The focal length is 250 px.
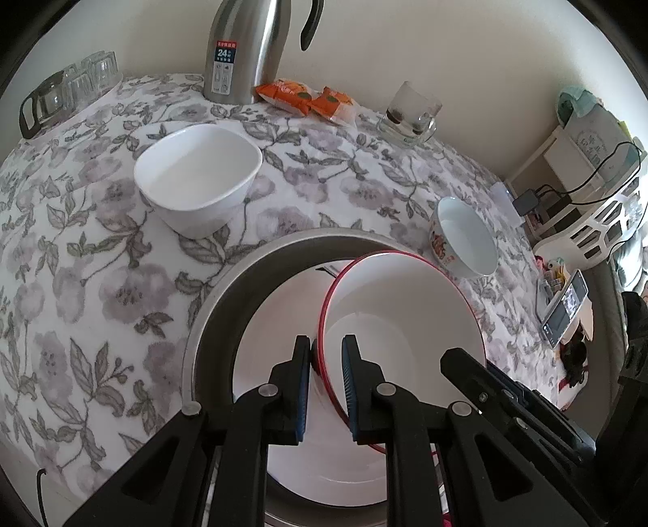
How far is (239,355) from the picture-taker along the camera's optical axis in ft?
0.443

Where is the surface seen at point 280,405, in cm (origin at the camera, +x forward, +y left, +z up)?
(7.6, 1.4, -4.3)

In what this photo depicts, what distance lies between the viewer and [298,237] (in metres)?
0.179

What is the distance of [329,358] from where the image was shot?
0.511 ft

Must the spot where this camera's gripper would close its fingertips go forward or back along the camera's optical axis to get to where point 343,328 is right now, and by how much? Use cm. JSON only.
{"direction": "forward", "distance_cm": 3.5}

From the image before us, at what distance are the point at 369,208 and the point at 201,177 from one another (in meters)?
0.206

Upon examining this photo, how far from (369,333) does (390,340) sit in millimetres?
17

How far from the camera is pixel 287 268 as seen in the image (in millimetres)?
169

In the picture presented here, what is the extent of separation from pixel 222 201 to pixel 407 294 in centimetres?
15.1

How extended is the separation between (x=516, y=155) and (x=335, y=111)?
59.0 cm

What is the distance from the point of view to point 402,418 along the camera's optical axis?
0.211 ft

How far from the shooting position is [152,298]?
0.179 meters

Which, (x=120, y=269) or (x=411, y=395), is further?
(x=120, y=269)

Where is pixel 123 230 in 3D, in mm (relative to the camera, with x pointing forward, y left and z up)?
(190, 203, 50)

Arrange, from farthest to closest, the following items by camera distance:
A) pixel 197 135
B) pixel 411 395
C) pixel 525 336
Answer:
pixel 525 336 → pixel 197 135 → pixel 411 395

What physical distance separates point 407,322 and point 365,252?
65 millimetres

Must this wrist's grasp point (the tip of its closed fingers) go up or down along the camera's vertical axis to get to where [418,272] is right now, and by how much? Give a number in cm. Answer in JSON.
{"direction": "up", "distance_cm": 3.9}

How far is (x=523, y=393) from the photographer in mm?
105

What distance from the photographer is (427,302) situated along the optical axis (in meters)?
0.158

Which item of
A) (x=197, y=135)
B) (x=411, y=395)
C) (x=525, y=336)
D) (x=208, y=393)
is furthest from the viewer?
(x=525, y=336)

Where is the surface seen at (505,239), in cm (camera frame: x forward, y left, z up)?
(40.2, -37.1, 8.0)

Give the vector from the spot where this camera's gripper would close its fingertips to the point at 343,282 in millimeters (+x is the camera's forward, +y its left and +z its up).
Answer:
(4, -11, 33)

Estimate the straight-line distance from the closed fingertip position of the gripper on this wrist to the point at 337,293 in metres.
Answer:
0.029

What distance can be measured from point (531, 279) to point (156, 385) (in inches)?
24.74

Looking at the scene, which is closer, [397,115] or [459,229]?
[459,229]

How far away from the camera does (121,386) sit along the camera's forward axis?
0.140 m

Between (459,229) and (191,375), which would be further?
(459,229)
